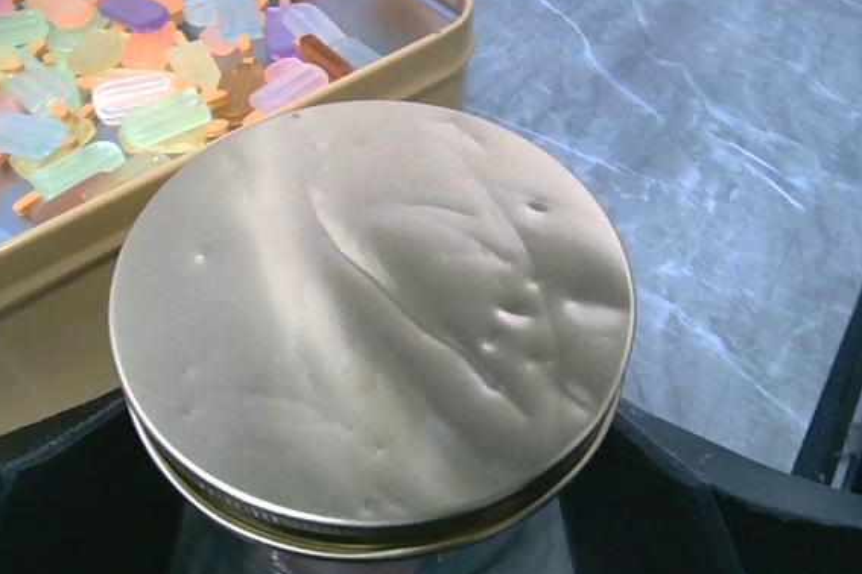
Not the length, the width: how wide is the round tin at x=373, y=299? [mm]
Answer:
The round tin at x=373, y=299: about 76 mm.
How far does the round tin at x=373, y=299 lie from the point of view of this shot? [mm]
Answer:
Depth: 88 mm.
